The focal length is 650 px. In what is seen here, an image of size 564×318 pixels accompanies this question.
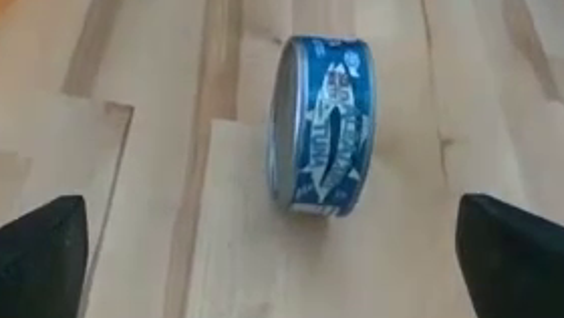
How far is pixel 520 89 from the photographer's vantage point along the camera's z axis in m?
0.430

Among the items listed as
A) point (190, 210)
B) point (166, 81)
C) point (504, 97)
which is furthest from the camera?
point (504, 97)

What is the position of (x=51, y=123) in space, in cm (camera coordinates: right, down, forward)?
(-12.2, -1.9, 33.4)

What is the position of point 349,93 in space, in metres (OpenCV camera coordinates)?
(0.028, -0.028, 0.280)

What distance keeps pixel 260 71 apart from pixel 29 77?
13.5cm

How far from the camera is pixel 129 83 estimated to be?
0.364 m

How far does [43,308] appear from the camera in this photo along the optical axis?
0.085 m

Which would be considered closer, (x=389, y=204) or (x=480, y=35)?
(x=389, y=204)

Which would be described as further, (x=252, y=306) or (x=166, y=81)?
(x=166, y=81)

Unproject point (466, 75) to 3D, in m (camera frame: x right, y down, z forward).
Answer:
(0.117, -0.054, 0.428)

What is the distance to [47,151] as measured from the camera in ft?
1.058

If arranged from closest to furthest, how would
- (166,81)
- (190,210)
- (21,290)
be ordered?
(21,290) → (190,210) → (166,81)

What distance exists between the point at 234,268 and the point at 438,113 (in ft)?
0.552

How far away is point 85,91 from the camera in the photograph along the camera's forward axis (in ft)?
1.157

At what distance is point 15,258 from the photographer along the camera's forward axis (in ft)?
0.255

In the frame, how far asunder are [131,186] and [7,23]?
0.459 feet

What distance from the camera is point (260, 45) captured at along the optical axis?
0.406m

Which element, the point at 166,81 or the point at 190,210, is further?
the point at 166,81

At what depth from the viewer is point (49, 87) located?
0.349 meters

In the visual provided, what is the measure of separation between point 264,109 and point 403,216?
0.095 metres

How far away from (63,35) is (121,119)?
0.075 meters

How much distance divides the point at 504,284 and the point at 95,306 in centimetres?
21.8

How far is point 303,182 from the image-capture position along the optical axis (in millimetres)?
287
